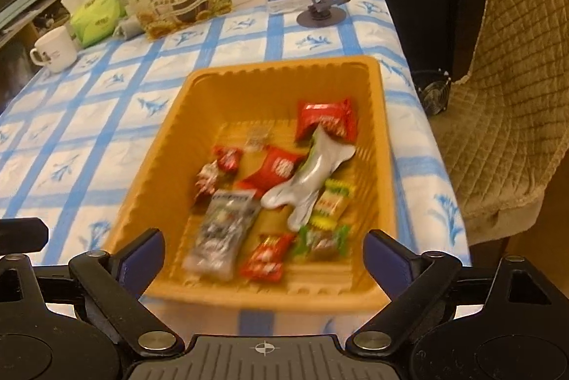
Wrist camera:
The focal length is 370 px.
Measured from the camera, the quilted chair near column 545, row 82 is 56.9 centimetres away.
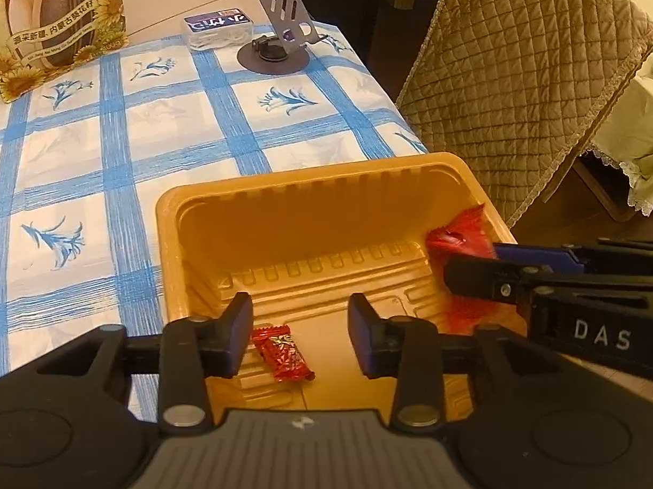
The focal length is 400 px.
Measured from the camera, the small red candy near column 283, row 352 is 22.7 centimetres away.
